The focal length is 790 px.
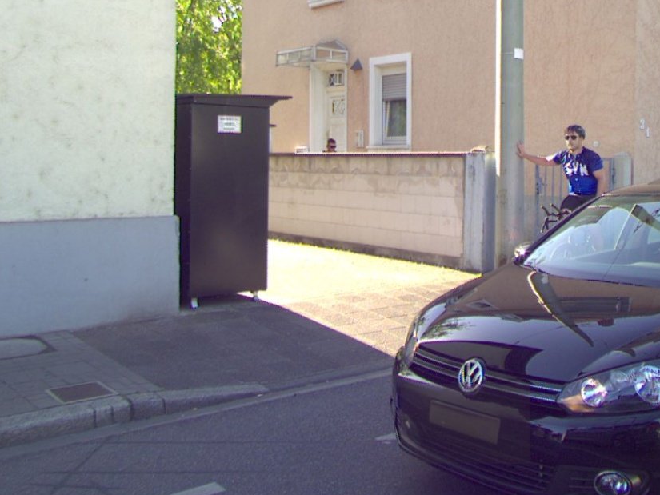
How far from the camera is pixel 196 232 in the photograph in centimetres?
753

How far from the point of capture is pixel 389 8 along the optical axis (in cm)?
1605

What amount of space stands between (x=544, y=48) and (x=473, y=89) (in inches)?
68.2

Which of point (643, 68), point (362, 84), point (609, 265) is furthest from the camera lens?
point (362, 84)

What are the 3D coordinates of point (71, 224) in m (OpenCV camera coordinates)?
(-2.14, -0.19, 6.74)

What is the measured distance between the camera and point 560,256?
465 cm

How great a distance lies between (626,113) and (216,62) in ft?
61.2

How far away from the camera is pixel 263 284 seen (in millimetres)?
8776

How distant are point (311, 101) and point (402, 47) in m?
3.33

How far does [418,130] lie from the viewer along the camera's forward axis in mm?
15570

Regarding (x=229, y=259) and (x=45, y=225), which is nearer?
(x=45, y=225)

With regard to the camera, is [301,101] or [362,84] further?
[301,101]

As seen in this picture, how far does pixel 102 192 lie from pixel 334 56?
10.8 meters

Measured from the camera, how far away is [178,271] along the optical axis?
7318 millimetres

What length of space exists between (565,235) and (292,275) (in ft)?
16.4

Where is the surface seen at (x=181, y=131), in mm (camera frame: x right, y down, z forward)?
(-1398, -1053, 7495)

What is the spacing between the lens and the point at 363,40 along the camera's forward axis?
16.7 m

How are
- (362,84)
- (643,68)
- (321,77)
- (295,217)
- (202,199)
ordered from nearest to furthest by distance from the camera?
(202,199) → (643,68) → (295,217) → (362,84) → (321,77)

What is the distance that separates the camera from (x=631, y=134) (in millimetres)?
11885

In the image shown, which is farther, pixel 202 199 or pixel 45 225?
pixel 202 199

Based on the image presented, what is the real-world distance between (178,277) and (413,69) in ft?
31.2

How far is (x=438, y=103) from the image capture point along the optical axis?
15139 millimetres

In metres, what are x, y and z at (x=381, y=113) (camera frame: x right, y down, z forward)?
(1.10, -2.74, 16.75)
